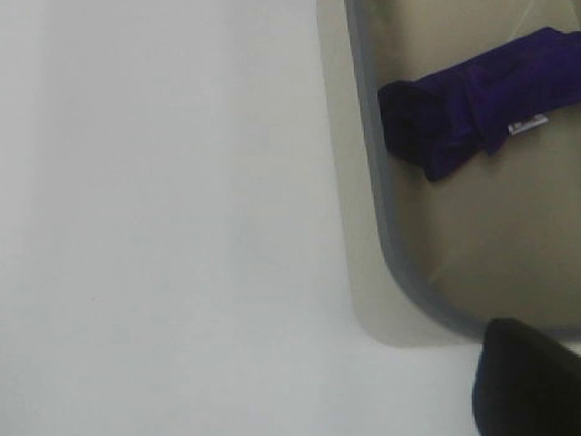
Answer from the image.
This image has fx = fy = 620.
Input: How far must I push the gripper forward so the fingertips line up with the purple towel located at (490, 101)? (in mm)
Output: 302
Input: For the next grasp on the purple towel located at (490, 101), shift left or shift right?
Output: right
